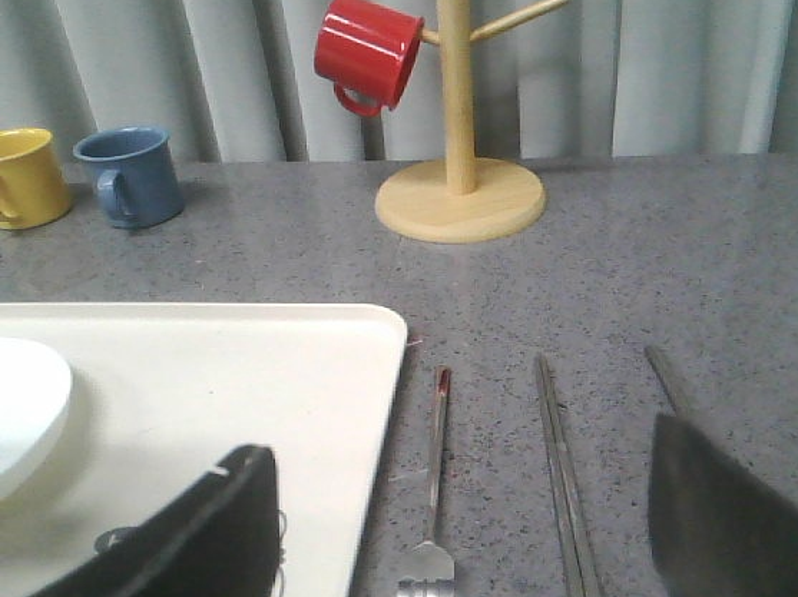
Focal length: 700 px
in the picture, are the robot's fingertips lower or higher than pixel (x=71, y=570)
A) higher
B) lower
A
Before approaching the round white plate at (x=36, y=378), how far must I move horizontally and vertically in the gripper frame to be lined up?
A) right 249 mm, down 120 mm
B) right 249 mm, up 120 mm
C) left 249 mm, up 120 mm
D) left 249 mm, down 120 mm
D
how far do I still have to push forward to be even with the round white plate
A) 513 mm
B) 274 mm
B
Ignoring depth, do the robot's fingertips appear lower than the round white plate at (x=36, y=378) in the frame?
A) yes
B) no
A
